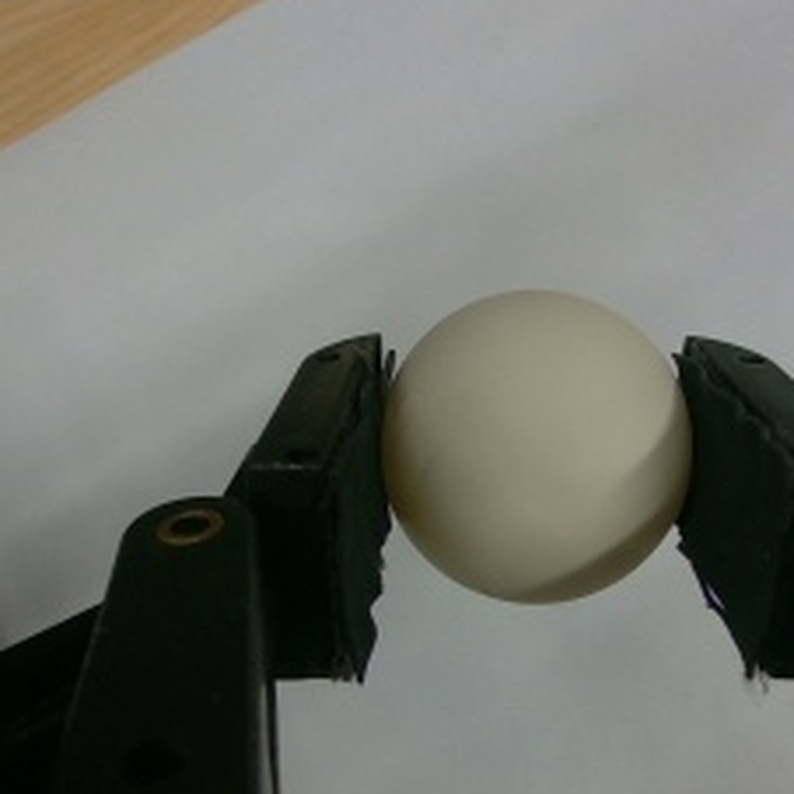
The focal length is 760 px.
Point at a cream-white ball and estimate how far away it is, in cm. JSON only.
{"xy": [536, 414], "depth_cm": 9.0}
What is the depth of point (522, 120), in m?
0.28
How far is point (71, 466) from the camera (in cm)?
24.1
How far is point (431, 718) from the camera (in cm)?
21.8
